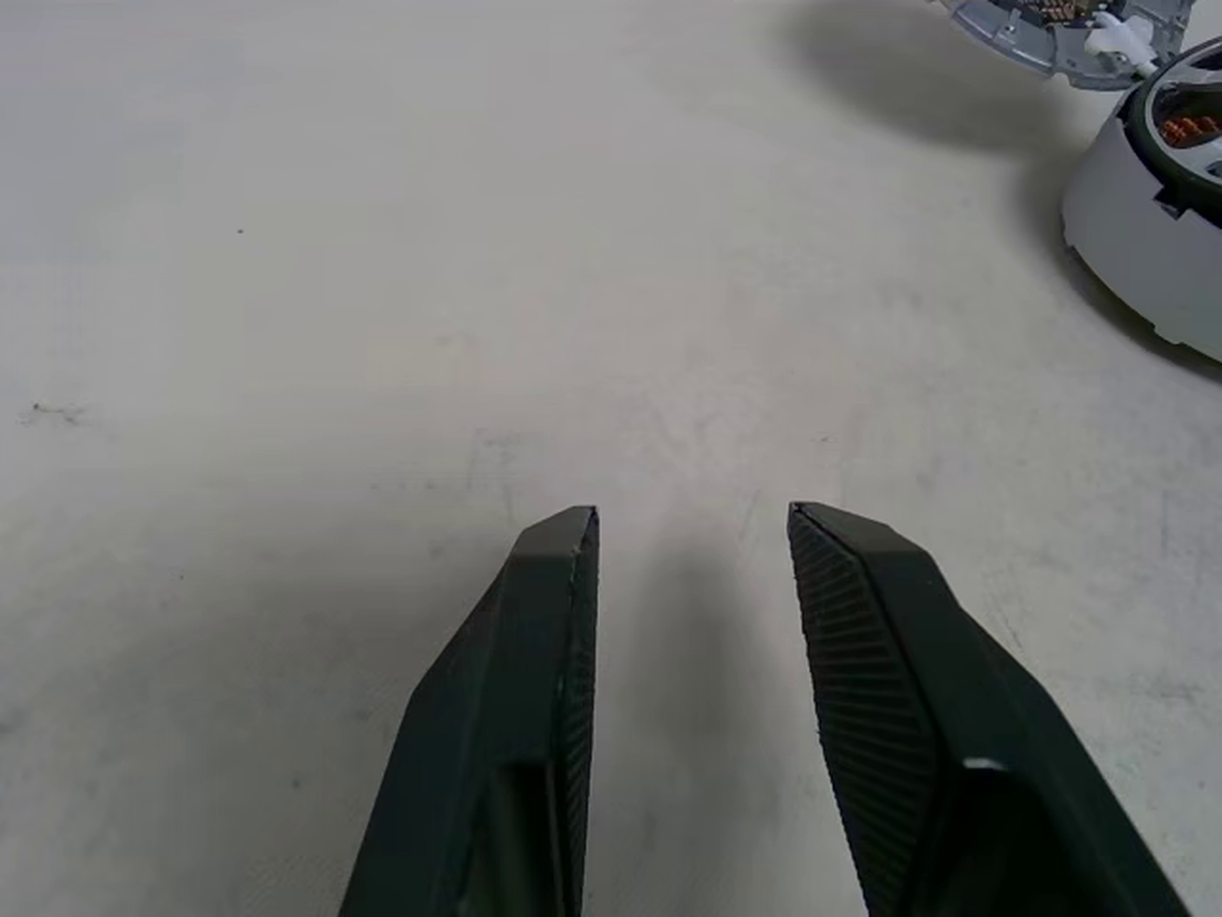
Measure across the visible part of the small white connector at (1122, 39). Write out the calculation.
True size ≈ 1.5 cm
Opposite edges: (1093, 30), (1153, 50)
Size in pixels = √((1153 - 1093)² + (50 - 30)²) = 63 px
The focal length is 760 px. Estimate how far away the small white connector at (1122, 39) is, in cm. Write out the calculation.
Distance = focal length × true size / size in pixels = 760 × 1.5 / 63 = 18.1 cm
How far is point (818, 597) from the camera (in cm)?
9.8
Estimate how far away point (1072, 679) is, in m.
0.121
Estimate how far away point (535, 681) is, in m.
0.065
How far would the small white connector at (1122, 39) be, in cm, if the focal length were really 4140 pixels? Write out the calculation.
Distance = focal length × true size / size in pixels = 4140 × 1.5 / 63 = 98.6 cm
